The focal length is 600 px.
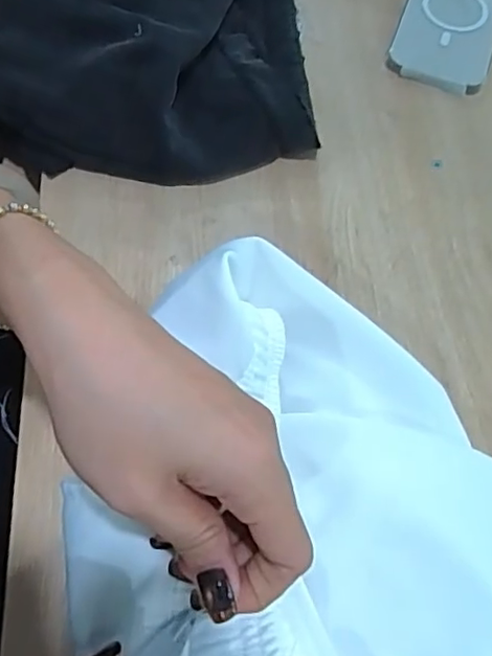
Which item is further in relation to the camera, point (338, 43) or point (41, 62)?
point (338, 43)

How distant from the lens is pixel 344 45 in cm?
45.6

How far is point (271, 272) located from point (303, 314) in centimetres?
2.9

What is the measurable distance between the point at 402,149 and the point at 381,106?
40 mm

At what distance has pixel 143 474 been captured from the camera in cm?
20.4

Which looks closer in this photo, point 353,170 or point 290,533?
point 290,533

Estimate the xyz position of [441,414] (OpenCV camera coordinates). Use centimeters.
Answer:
(10.3, 4.4, 32.4)

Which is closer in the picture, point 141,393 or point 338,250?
point 141,393

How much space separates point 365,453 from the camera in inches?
12.28

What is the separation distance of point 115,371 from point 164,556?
90 mm

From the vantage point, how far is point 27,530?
33.3 cm

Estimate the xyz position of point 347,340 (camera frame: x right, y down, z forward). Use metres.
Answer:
(0.056, 0.006, 0.335)

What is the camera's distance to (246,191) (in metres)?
0.411

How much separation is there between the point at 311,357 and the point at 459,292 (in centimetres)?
12.1

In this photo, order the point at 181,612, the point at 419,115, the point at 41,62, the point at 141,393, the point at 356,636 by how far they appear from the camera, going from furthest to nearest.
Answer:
the point at 419,115 > the point at 41,62 > the point at 356,636 > the point at 181,612 > the point at 141,393

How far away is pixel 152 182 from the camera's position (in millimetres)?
407

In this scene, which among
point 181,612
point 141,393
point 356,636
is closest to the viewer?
point 141,393

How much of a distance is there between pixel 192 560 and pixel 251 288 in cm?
15.4

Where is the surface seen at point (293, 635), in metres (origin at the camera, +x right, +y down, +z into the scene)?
(0.021, 0.135, 0.285)

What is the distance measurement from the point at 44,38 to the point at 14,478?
11.34 inches

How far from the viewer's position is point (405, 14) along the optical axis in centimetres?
46.3

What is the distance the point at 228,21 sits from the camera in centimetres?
43.6

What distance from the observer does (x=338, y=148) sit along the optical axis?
427mm
